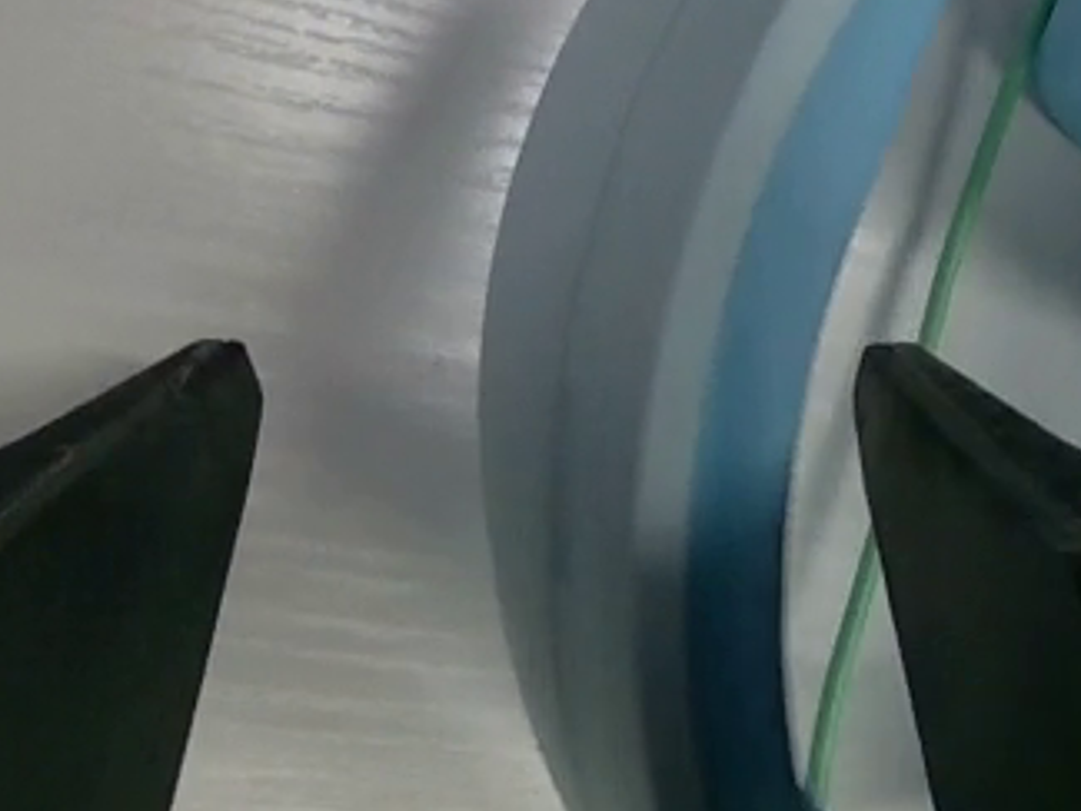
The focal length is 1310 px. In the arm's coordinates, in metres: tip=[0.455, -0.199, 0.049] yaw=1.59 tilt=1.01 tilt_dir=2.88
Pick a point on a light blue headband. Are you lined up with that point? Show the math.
Light blue headband: pixel (643, 410)
Going straight down, the gripper lands at: (550, 366)
Error right in the picture ≈ -0.008 m (measured in the arm's xy plane; from this camera angle, the point appears right of the landing spot)
Error up in the picture ≈ -0.002 m
Picture right, in the arm's axes = (cos(yaw), sin(yaw)) = (cos(1.59), sin(1.59)) = (-0.019, 1.000)
Picture up, in the arm's axes = (-sin(yaw), cos(yaw)) = (-1.000, -0.019)
Move = error right × picture right + error up × picture up = -0.008 × (-0.019, 1.000) + (-0.002) × (-1.000, -0.019) = (0.002, -0.008) m
Target = tip + move = (0.455, -0.199) + (0.002, -0.008) = (0.457, -0.207) m
Distance to move = √(0.002² + (-0.008)²) = 0.008 m
Lined up (within 0.02 m)? 0.008 < 0.02, so yes
